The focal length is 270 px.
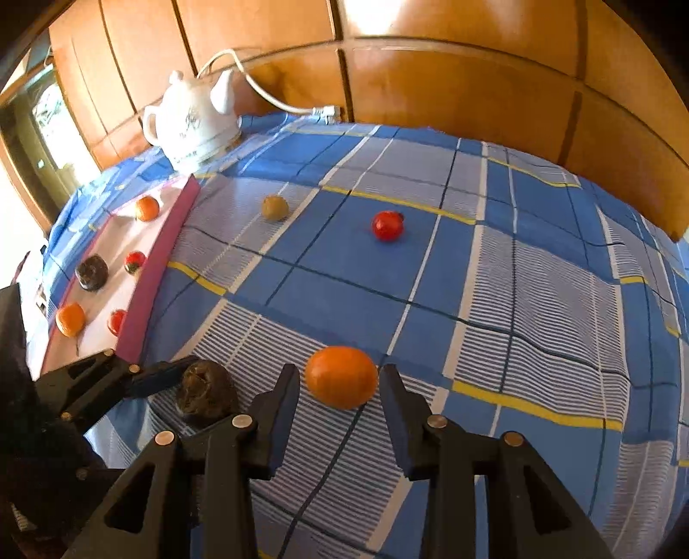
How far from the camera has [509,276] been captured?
18.1 cm

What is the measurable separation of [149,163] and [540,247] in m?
0.858

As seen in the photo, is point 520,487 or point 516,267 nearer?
point 520,487

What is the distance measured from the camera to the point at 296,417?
144mm

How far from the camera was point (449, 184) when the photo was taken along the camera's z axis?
254 millimetres

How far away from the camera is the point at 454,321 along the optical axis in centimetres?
16.8

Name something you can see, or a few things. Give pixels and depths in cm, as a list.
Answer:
- orange [341, 376]: 12.6 cm

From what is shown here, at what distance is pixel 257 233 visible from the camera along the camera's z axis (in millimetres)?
241

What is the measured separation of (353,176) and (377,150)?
75 millimetres

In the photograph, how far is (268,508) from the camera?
0.108 meters

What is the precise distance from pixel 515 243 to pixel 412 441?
0.211 meters

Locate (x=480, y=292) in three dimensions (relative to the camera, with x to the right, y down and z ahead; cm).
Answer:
(10.5, -0.6, 17.7)

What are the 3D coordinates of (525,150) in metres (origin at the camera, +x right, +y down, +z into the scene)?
(0.307, -0.247, 0.303)

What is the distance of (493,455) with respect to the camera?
2.42 inches

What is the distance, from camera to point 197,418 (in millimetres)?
128

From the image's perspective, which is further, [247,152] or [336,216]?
[247,152]

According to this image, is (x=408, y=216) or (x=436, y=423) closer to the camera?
(x=436, y=423)

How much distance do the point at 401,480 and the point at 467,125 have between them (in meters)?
0.471
